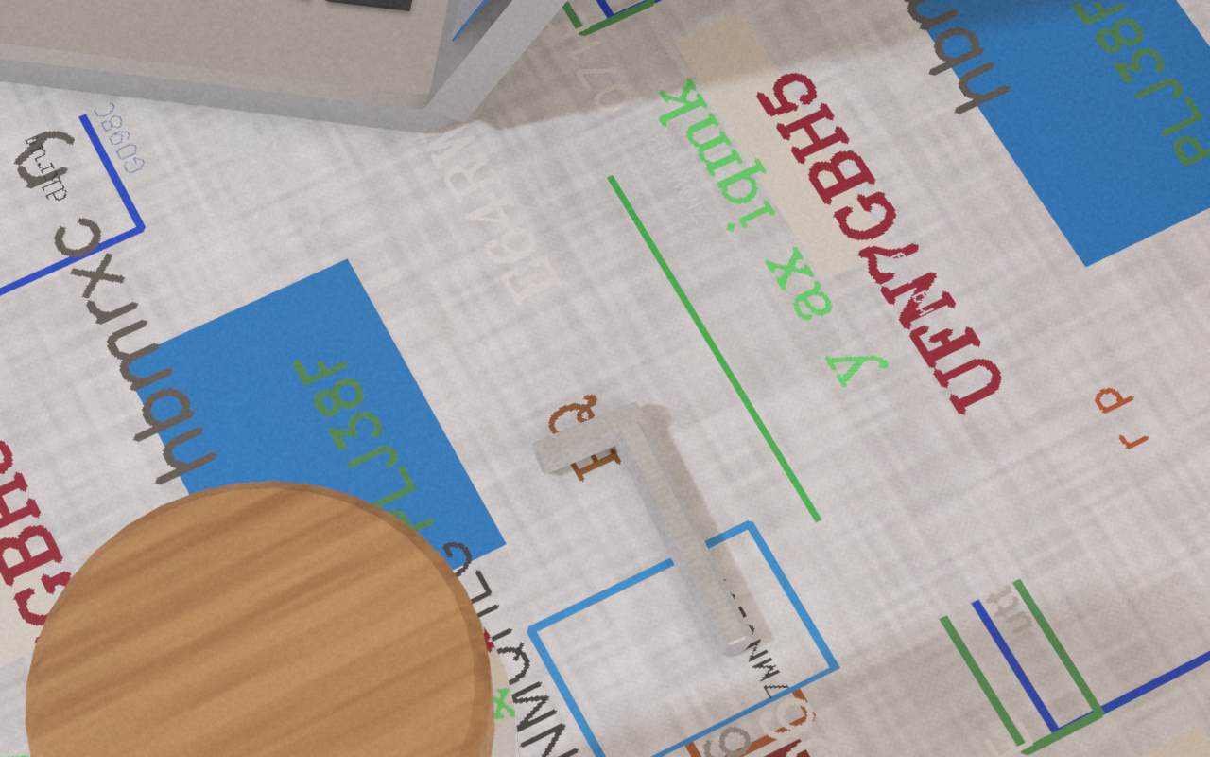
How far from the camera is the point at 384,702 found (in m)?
0.420

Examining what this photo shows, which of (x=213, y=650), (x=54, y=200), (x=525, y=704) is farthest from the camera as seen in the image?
(x=54, y=200)

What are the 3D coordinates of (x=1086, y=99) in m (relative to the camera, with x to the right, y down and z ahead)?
(0.090, -0.052, 0.629)

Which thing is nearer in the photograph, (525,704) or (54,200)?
(525,704)

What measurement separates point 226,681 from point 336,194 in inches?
8.37

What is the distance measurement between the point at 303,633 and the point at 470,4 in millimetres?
208

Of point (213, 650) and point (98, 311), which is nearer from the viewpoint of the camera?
point (213, 650)

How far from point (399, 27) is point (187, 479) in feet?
0.311

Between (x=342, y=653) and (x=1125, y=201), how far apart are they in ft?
0.800

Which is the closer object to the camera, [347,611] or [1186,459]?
[347,611]

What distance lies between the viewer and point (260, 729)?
41.9 cm

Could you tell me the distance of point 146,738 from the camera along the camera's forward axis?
0.418 meters

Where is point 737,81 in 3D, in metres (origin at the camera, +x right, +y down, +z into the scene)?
(0.025, -0.056, 0.632)

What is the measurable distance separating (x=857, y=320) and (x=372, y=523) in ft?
0.638

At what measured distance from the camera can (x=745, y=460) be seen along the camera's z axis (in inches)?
23.44

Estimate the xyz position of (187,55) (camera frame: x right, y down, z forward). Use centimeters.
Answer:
(-7.7, -6.0, 62.2)

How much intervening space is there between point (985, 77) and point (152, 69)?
156mm

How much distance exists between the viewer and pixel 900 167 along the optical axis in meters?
0.622

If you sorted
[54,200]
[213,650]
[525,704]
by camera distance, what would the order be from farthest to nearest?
[54,200] → [525,704] → [213,650]

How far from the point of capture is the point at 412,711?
0.419 meters

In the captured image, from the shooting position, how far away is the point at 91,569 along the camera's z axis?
429mm

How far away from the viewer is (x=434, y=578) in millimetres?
428

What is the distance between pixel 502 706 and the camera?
439 mm
